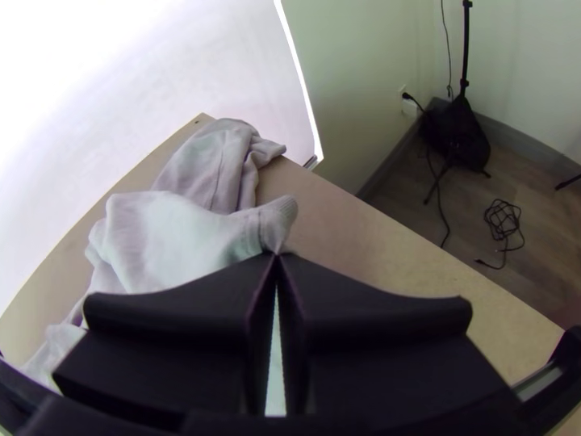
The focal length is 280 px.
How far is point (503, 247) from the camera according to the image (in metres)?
0.96

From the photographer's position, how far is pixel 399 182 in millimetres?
1292

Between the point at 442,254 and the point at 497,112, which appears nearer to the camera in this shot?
the point at 442,254

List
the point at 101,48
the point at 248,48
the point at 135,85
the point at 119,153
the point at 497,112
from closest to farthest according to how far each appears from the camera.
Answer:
the point at 101,48 < the point at 135,85 < the point at 119,153 < the point at 248,48 < the point at 497,112

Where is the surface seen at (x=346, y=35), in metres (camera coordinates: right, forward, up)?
(0.164, 0.637, 0.501)

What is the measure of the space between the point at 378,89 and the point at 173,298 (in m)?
1.01

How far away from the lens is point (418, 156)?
1337 mm

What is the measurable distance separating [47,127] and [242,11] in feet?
1.33

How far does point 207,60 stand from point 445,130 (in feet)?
3.84

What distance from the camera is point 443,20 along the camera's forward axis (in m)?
0.84

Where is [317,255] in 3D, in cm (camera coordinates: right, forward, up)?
(2.3, 23.5, -3.2)

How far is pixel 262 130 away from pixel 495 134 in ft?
4.52

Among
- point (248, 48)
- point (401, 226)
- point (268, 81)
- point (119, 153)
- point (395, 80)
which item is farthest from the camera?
point (395, 80)

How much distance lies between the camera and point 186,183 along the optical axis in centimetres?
31.5

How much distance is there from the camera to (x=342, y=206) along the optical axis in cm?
25.5

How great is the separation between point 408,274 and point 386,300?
169 millimetres

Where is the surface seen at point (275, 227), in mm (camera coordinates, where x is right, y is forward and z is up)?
(-6, 113, -4)

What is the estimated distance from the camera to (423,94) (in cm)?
121.5

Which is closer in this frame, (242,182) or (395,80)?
(242,182)

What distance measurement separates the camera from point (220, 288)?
6.2 cm

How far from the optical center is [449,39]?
3.235ft

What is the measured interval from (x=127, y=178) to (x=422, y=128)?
1.42 metres

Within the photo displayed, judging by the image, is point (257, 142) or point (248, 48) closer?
point (257, 142)
